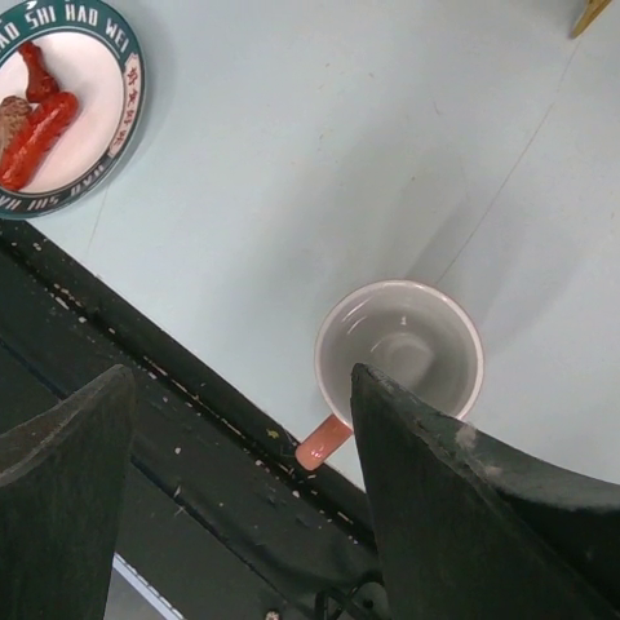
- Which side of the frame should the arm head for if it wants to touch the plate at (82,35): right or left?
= left
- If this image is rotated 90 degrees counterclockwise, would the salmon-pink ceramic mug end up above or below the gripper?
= above
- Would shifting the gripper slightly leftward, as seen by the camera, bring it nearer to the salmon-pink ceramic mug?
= no
